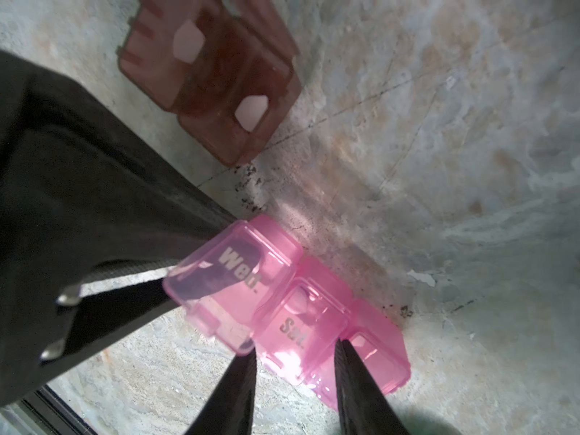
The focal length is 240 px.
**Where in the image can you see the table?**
(463, 188)

